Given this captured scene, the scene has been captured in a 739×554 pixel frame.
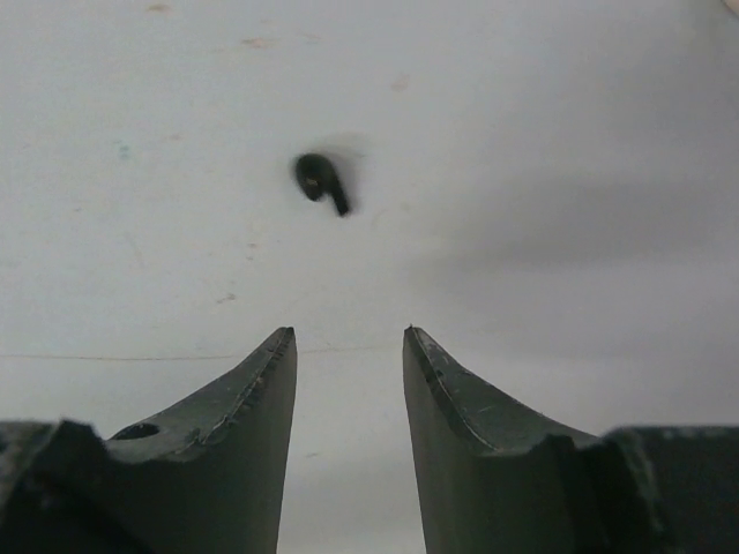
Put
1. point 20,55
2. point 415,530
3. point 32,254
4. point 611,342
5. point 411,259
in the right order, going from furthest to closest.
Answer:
point 415,530 → point 611,342 → point 411,259 → point 32,254 → point 20,55

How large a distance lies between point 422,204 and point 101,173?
12.3 centimetres

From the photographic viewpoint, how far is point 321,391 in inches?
9.56

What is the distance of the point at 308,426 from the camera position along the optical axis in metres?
0.25

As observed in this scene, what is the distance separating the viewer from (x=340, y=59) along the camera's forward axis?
0.575ft

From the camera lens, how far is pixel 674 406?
33.5cm

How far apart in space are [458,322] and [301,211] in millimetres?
99

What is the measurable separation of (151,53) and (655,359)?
0.31 m

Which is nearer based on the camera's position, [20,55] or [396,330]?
[20,55]

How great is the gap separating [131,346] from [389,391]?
0.12m

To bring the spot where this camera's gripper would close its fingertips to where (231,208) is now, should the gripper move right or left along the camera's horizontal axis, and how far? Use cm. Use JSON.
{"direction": "left", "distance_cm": 4.7}

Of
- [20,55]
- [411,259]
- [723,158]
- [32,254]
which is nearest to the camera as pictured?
[20,55]

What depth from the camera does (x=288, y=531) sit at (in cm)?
28.4

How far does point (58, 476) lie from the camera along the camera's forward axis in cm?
3.3

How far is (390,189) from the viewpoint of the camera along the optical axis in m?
0.20

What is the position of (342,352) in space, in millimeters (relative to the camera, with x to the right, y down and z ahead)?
(-13, 36, 236)

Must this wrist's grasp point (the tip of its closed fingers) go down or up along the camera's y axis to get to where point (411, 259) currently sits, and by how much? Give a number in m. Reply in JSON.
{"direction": "up", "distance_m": 0.026}

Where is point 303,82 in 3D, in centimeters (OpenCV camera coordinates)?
(-2.4, -6.9, 17.5)

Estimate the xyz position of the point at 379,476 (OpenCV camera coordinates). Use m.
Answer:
(0.005, 0.114, 0.284)

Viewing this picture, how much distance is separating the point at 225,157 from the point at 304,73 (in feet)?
0.14

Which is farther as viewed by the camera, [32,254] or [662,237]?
[662,237]

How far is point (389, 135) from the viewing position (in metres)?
0.19

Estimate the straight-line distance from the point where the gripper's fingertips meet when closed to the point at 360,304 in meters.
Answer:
0.08

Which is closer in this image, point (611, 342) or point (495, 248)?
point (495, 248)

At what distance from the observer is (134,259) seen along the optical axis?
0.19 m

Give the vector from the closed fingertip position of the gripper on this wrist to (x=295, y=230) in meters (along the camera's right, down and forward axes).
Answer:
(-0.024, -0.037, 0.051)

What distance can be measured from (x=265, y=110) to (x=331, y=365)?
0.12 meters
